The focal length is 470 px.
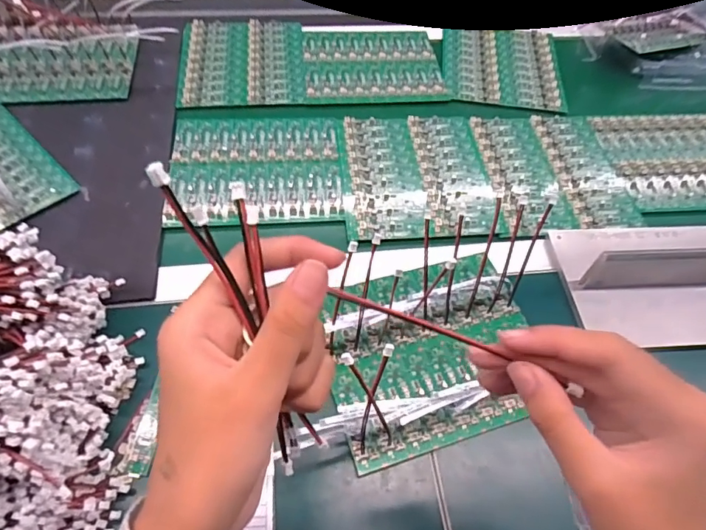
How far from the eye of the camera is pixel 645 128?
0.62 metres

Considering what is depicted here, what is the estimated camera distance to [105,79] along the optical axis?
0.62 meters

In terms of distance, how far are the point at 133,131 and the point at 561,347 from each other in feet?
1.83

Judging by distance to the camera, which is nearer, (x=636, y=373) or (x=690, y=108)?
(x=636, y=373)

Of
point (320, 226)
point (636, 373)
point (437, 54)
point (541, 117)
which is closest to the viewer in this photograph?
point (636, 373)

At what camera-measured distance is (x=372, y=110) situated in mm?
615

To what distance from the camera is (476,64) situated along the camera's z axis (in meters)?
0.68

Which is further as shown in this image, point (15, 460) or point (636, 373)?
point (15, 460)

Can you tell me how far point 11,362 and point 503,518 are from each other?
38.2 centimetres

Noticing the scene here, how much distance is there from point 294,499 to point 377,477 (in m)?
0.07

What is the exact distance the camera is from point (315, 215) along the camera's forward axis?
516 millimetres

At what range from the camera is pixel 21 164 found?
53.0 cm

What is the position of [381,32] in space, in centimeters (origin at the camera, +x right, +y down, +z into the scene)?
(4.4, -35.2, 71.4)

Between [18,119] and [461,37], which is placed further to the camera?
[461,37]

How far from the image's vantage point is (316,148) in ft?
1.87

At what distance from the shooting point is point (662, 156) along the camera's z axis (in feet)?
1.92

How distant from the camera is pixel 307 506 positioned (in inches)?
14.11

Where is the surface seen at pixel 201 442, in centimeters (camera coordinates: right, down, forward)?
(-5.4, 6.3, 16.7)

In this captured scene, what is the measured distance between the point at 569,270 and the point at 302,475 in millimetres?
323

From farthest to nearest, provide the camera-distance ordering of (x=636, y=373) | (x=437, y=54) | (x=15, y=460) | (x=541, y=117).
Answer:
(x=437, y=54), (x=541, y=117), (x=15, y=460), (x=636, y=373)

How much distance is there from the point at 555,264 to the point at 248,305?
1.290 ft

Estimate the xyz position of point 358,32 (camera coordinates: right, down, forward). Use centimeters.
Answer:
(0.8, -35.6, 71.9)

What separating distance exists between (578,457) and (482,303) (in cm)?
27.1
